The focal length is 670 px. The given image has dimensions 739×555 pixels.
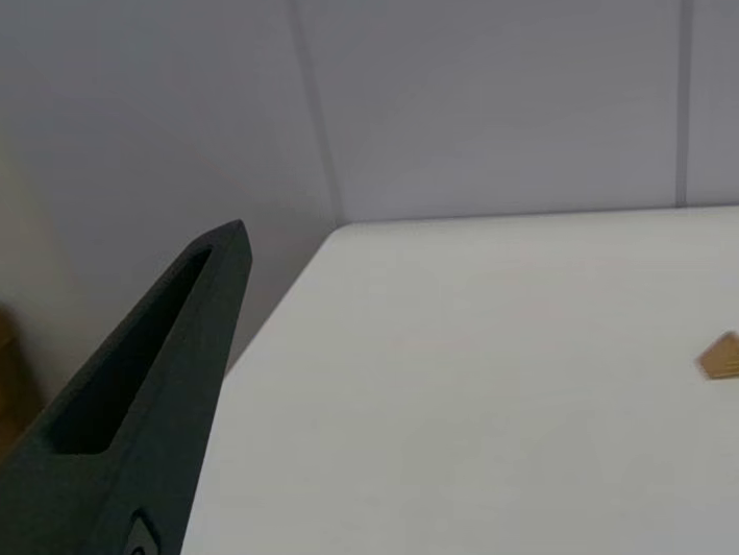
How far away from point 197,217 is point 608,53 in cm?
53.5

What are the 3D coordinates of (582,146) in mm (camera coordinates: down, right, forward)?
(-142, 230, 702)

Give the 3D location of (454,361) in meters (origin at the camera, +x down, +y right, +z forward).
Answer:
(0.068, 0.070, 0.543)

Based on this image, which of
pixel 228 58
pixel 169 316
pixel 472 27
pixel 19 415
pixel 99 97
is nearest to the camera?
pixel 169 316

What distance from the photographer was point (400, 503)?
425 millimetres

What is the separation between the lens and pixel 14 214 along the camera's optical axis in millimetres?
1044

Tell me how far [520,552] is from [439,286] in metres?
0.313

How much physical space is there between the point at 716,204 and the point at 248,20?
54.3 centimetres

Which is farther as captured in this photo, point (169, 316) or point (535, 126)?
point (535, 126)

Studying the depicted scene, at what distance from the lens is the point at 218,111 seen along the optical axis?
0.803 metres

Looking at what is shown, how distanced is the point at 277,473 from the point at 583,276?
326 millimetres

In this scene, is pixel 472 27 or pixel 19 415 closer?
pixel 472 27

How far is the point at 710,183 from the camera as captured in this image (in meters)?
0.682

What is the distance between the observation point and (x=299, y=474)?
0.467 m

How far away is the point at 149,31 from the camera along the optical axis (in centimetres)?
77.2

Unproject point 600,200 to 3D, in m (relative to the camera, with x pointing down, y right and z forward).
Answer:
(-0.086, 0.260, 0.728)

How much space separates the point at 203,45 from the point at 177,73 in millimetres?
50

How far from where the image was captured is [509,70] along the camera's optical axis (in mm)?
684

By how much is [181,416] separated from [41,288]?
3.669 feet

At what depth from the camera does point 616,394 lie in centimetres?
46.8

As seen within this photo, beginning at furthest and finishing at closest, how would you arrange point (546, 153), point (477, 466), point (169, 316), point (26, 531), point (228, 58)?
point (228, 58) > point (546, 153) > point (477, 466) > point (169, 316) > point (26, 531)

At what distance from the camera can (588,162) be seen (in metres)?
0.709

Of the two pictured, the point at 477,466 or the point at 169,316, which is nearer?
the point at 169,316
